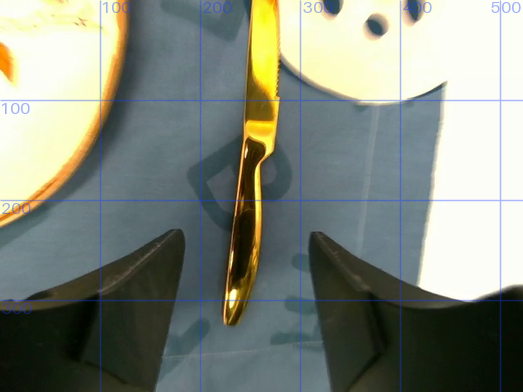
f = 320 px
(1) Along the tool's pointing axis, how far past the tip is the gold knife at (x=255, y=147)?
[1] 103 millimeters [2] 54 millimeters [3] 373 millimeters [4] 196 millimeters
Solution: [2]
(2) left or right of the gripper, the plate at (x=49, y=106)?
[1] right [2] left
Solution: [2]
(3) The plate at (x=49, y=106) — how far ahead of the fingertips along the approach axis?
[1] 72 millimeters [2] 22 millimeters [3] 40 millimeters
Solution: [3]
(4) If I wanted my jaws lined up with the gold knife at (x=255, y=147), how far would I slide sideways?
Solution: right: 4 millimeters
